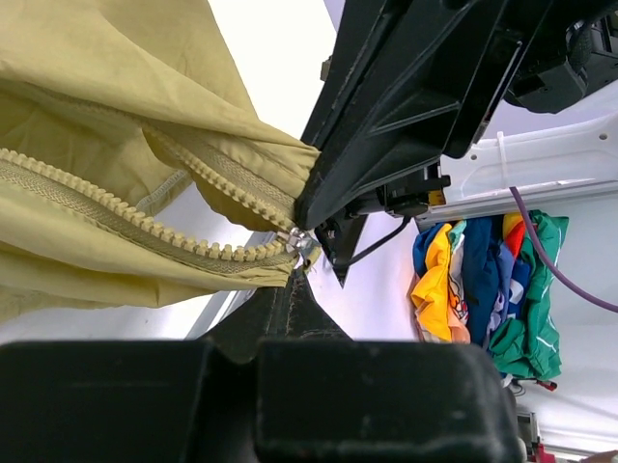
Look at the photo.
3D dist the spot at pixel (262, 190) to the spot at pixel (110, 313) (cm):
18.5
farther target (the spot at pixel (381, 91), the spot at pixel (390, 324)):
spot at pixel (390, 324)
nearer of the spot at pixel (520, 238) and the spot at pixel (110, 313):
spot at pixel (110, 313)
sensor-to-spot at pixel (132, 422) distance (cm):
3.0
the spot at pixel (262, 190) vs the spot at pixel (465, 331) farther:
spot at pixel (465, 331)
